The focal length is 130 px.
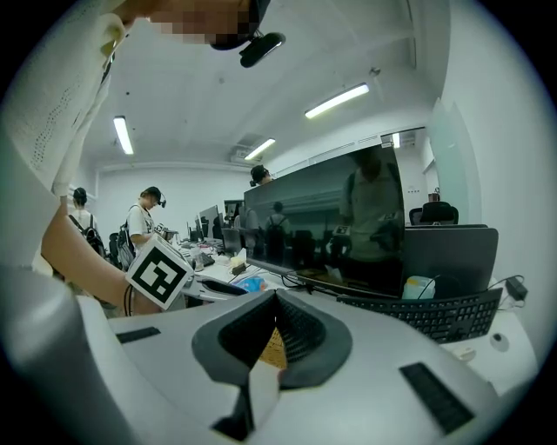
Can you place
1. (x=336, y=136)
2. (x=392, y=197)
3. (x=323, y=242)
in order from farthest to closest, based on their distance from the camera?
(x=336, y=136) > (x=323, y=242) > (x=392, y=197)

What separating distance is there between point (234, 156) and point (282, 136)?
162.6 cm

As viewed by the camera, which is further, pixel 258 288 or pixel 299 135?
pixel 299 135

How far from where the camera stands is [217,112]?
217.9 centimetres

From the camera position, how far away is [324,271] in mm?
351

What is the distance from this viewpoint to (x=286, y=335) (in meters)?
0.084

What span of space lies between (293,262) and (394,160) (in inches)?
15.78

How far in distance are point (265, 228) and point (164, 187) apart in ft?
13.498

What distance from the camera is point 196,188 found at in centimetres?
352.0

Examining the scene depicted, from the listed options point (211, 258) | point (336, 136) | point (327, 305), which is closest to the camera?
point (327, 305)

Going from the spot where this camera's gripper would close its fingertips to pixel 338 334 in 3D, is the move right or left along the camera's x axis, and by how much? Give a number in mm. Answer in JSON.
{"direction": "right", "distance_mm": 35}

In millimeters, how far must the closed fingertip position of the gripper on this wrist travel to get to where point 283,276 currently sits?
565

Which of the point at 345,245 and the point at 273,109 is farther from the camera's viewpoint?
the point at 273,109

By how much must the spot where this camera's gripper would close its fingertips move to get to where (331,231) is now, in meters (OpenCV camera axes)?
(0.147, -0.033, 0.228)

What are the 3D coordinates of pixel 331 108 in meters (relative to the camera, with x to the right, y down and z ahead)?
(1.187, -2.610, 2.274)

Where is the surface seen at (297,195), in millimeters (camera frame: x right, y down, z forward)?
(60, -93, 412)

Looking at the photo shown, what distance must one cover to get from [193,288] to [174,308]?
37 millimetres

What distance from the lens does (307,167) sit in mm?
381

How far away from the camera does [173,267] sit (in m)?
0.130

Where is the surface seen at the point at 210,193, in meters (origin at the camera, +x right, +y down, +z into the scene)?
(-2.125, -0.960, 3.789)

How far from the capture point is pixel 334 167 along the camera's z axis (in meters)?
0.319

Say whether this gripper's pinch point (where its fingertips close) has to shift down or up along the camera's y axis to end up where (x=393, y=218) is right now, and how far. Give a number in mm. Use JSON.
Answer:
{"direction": "up", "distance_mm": 65}

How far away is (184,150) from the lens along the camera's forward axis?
10.237 feet

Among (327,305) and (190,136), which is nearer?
(327,305)

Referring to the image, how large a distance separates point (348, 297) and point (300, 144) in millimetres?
3573

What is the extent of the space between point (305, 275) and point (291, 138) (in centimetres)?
372.3

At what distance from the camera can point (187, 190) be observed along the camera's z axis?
11.036 ft
